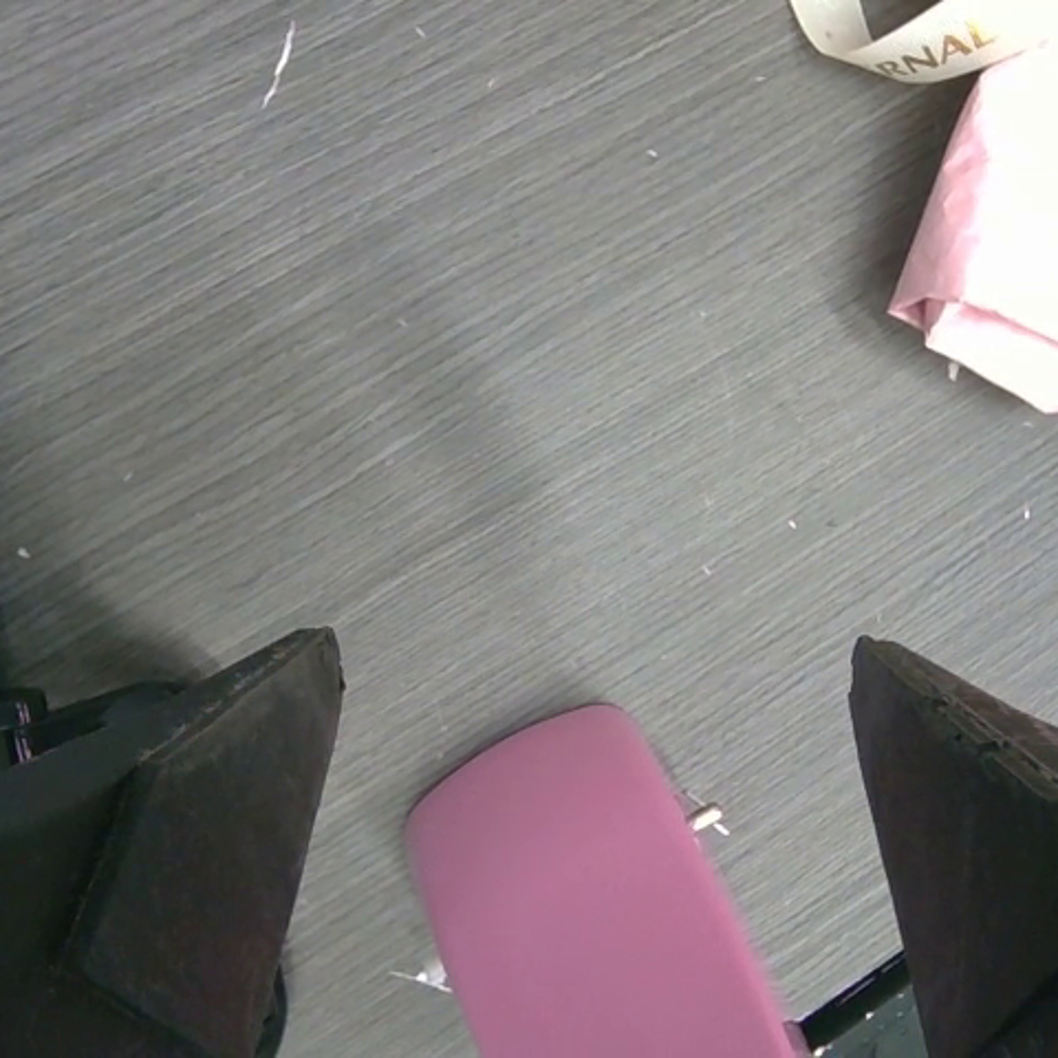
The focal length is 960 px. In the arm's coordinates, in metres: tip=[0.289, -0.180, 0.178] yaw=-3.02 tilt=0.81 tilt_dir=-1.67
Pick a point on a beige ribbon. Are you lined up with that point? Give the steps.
Beige ribbon: at (948, 42)
Going straight down, the gripper lands at: (479, 545)
Offset right in the image ≈ 0.140 m
Offset up in the image ≈ 0.155 m
Image right, in the arm's axes = (cos(yaw), sin(yaw)) = (cos(-3.02), sin(-3.02)) = (-0.993, -0.121)
Image up, in the arm's axes = (-sin(yaw), cos(yaw)) = (0.121, -0.993)
Move = offset right * image right + offset up * image up = 0.140 * (-0.993, -0.121) + 0.155 * (0.121, -0.993) = (-0.120, -0.171) m
New position = tip + move = (0.289, -0.180) + (-0.120, -0.171) = (0.169, -0.351) m
Length of the move = sqrt((-0.120)^2 + (-0.171)^2) = 0.209 m
Lined up (within 0.02 m)? 0.209 >= 0.02, so no
